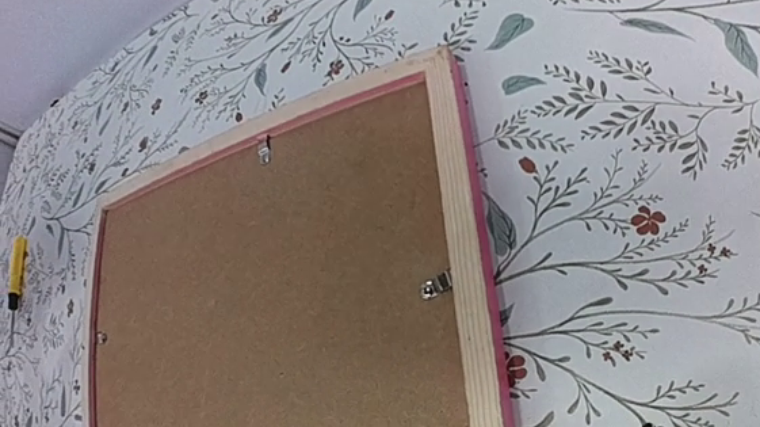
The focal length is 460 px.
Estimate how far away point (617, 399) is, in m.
0.17
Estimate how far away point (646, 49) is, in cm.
21.4
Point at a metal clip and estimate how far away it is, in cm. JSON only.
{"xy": [435, 286], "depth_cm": 20.6}
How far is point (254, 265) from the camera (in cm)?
24.8
